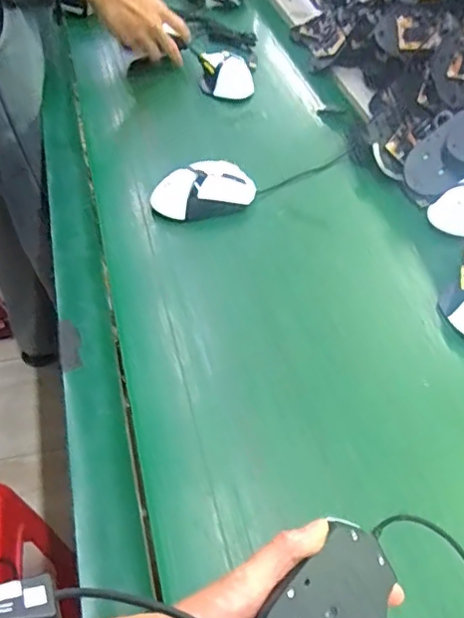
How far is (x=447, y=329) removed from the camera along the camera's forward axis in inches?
22.53

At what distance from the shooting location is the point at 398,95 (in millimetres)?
875

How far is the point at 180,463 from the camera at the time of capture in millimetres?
451

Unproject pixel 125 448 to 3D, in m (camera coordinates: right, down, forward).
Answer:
(-0.090, 0.119, 0.457)

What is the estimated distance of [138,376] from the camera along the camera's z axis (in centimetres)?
51.0

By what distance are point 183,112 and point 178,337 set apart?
1.586 feet

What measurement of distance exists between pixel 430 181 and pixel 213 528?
1.685ft

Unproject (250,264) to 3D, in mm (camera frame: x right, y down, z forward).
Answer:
(20, -48, 619)

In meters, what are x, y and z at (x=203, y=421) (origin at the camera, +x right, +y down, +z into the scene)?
(-0.025, 0.100, 0.479)

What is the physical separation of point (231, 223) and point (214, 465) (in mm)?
312

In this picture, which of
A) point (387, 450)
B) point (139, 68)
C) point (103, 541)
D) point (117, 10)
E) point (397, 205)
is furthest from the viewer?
point (139, 68)

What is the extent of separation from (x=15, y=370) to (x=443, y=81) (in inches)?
48.69

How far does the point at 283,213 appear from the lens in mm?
708

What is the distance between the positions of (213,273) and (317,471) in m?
0.242

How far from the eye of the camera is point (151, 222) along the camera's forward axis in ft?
2.201

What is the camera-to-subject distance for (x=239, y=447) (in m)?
0.473

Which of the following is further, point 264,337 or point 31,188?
point 31,188

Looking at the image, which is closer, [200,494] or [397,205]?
[200,494]

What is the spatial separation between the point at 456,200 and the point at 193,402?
1.360 feet

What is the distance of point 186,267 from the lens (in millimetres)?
617

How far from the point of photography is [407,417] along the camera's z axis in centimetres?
51.3

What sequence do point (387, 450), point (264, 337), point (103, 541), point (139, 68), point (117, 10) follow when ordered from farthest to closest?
1. point (139, 68)
2. point (117, 10)
3. point (264, 337)
4. point (387, 450)
5. point (103, 541)

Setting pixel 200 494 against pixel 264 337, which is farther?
pixel 264 337
